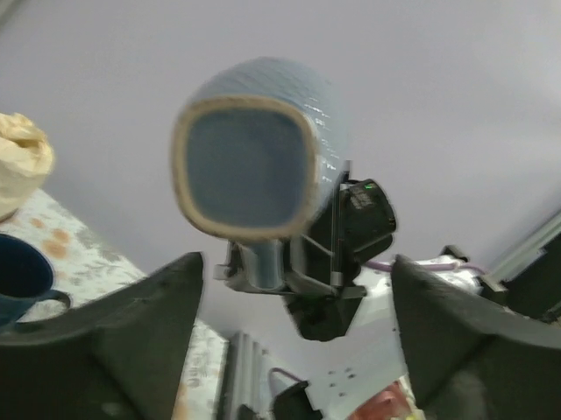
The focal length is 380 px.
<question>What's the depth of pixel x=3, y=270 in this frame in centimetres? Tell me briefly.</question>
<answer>43.1 centimetres or so.</answer>
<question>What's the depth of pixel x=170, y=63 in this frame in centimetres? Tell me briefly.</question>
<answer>68.7 centimetres or so.</answer>
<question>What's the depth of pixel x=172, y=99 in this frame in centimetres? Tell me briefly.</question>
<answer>70.4 centimetres or so.</answer>
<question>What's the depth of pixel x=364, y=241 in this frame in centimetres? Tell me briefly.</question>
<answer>32.7 centimetres or so.</answer>
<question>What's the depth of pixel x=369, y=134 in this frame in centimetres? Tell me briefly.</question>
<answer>73.0 centimetres or so.</answer>
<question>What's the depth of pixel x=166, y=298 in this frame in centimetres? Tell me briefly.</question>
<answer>11.0 centimetres or so.</answer>
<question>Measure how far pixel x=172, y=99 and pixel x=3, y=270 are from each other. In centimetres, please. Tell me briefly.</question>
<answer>Best guess: 40.1 centimetres.</answer>
